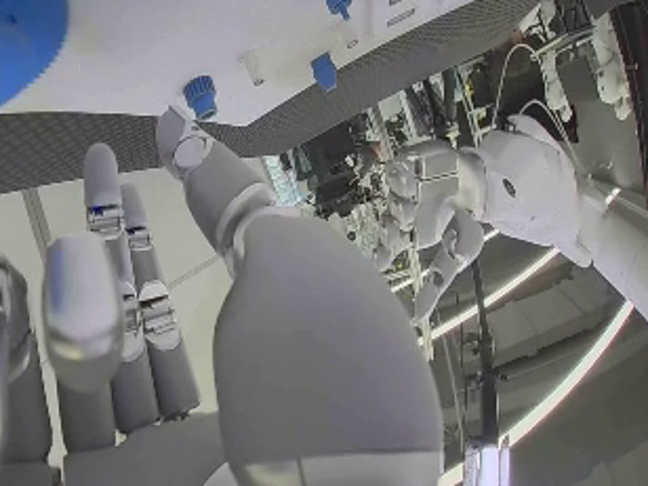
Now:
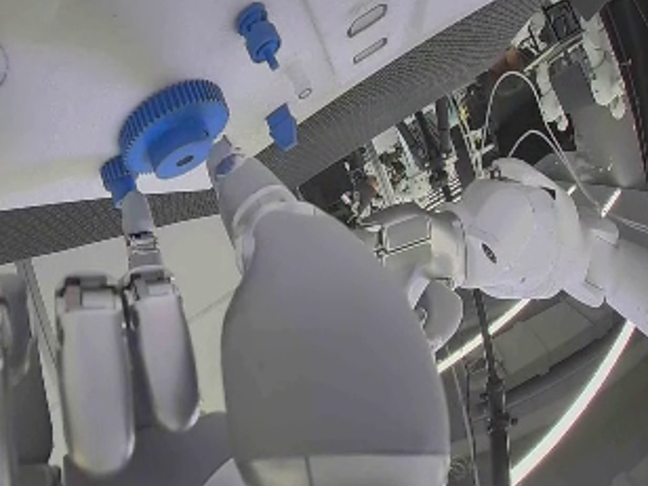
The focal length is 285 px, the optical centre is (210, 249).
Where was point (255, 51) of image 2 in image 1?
[333, 5]
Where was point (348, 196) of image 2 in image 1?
[351, 158]
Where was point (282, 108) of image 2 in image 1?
[325, 56]
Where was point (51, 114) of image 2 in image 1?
[180, 25]
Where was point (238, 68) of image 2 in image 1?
[311, 18]
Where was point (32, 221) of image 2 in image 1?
[105, 135]
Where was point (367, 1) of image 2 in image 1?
out of view
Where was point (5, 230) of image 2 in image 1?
[80, 140]
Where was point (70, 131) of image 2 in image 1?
[183, 44]
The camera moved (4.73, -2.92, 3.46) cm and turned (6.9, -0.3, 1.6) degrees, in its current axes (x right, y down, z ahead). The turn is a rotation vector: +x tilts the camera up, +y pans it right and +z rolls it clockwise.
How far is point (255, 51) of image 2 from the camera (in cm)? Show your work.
Match in image 1: (333, 5)
Lens distortion: too large to triangulate
Depth ~ 10.1 cm
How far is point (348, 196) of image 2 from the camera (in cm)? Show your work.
Match in image 1: (351, 158)
Lens distortion: too large to triangulate
Depth ~ 163.3 cm
